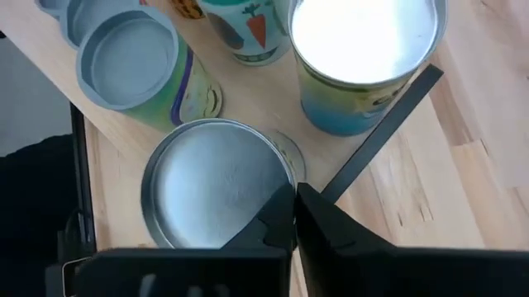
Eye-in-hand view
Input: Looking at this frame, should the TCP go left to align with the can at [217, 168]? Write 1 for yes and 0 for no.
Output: 1
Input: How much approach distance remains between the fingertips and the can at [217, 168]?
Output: 13 mm
